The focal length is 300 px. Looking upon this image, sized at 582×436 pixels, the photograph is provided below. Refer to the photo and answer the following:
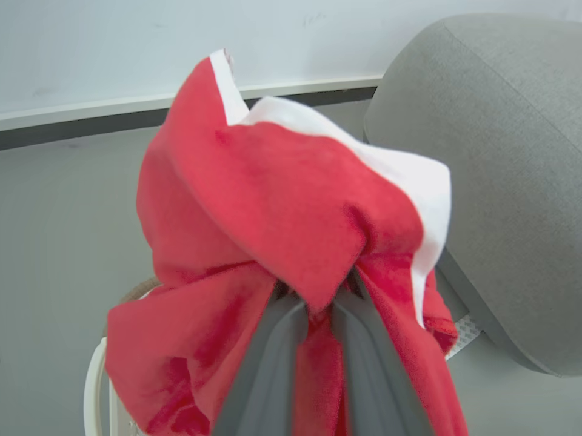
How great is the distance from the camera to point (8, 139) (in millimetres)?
534

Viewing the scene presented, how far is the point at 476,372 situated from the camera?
471 mm

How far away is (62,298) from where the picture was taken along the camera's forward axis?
1.427ft

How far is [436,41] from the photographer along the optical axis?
0.430 m

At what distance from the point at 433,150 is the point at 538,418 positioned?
0.495 metres

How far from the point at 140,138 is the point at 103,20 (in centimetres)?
20.8

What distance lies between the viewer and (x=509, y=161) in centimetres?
35.7

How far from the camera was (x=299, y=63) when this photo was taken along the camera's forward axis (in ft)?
2.197

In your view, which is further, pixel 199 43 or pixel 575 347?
pixel 199 43

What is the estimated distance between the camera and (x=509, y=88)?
360mm

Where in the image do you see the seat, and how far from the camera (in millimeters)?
(542,181), 332 millimeters

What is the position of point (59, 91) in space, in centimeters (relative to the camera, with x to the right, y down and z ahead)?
(-38.7, -21.3, 51.8)

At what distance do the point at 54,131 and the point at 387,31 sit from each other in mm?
725

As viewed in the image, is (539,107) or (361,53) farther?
(361,53)

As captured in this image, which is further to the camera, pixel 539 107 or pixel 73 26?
pixel 73 26

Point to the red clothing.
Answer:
(288, 230)

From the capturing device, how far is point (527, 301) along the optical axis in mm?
373

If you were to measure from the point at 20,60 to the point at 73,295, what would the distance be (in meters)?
0.362

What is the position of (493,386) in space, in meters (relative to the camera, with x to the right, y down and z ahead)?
(0.350, 0.291, 0.464)
